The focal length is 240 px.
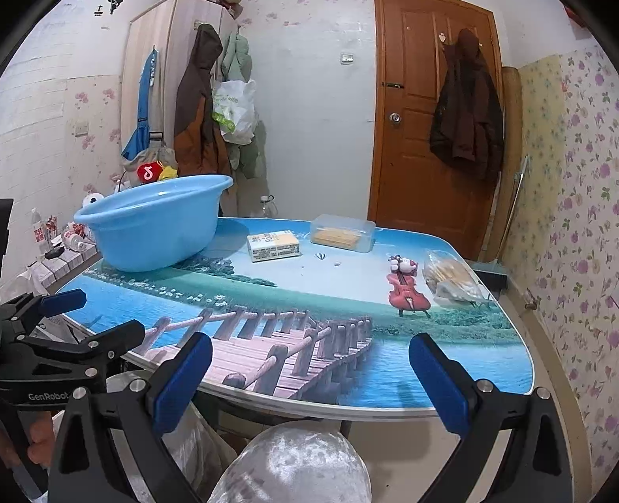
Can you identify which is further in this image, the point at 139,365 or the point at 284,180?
the point at 284,180

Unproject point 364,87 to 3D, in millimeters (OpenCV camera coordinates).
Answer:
(347, -1046, 1254)

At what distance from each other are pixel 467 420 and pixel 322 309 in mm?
174

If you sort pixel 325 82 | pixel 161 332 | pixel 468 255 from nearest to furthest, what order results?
pixel 161 332 < pixel 325 82 < pixel 468 255

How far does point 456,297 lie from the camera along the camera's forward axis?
0.223 m

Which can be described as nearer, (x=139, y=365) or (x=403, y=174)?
(x=139, y=365)

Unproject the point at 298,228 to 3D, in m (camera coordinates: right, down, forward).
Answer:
(-0.019, -0.041, 0.421)

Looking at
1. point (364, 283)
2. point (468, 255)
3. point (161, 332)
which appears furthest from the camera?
point (468, 255)

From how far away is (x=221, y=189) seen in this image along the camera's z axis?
28.1 cm

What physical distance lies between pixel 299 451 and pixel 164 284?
0.226 meters

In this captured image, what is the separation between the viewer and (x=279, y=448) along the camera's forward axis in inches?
6.00

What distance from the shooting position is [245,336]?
0.599 feet

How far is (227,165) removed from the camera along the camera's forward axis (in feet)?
3.932

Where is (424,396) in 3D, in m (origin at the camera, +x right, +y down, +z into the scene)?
(0.078, 0.096, 0.129)

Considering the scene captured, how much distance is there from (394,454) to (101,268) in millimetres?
814

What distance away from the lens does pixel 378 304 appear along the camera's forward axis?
0.747 feet

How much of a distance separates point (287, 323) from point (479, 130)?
4.882 ft

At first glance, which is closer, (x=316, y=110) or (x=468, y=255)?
(x=316, y=110)

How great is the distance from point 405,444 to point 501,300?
106.0 cm

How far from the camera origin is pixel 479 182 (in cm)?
129.5

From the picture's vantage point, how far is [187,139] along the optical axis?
0.962 m

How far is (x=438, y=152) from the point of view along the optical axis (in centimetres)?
128.1

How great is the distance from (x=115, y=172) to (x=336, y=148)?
1.408m
